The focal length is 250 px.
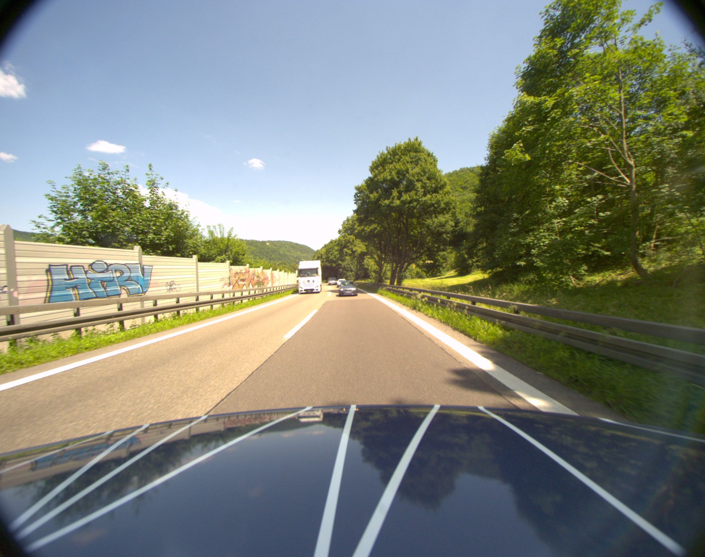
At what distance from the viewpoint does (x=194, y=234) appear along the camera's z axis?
19933 mm

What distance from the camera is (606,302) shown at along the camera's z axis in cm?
1064

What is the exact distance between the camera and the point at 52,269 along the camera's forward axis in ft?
24.3

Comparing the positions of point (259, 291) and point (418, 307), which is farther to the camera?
point (259, 291)

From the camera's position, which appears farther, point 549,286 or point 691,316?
point 549,286

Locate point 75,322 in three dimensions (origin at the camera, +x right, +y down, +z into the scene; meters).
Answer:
(-7.76, 1.14, 6.90)

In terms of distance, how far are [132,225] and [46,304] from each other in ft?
21.9

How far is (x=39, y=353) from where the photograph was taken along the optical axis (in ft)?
18.4

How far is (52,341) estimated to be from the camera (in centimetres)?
638

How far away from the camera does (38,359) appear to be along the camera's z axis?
547cm

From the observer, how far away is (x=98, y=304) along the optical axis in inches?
292

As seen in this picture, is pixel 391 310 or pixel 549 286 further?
pixel 549 286

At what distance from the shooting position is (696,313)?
25.2 feet

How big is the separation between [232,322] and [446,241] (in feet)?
65.2

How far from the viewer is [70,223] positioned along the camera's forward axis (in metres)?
11.0

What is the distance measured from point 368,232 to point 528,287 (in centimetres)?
2262

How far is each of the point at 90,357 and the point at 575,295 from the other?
62.2 ft

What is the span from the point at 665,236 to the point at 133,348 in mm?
26085

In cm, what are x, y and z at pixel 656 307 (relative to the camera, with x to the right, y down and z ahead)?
(1056, 90, 863)

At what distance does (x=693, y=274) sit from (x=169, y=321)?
21953mm

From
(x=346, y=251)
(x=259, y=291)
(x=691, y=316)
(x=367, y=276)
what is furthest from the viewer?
(x=367, y=276)

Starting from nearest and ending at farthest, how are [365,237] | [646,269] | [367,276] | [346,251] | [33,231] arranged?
[33,231]
[646,269]
[365,237]
[346,251]
[367,276]

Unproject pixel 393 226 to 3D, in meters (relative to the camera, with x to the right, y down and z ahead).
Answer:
(5.43, -7.55, 34.02)
